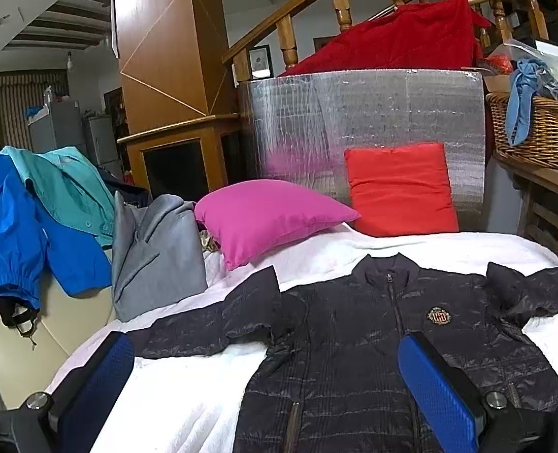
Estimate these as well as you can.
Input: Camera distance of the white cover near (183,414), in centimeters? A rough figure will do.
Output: 41cm
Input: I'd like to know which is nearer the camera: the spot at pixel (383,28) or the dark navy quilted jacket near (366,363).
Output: the dark navy quilted jacket near (366,363)
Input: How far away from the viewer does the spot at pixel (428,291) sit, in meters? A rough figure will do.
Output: 0.62m
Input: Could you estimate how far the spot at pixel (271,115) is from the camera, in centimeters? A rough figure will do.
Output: 123cm
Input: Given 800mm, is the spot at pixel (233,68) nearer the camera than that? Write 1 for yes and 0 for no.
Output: 0
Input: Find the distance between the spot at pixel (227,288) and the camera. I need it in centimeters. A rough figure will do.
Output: 81cm
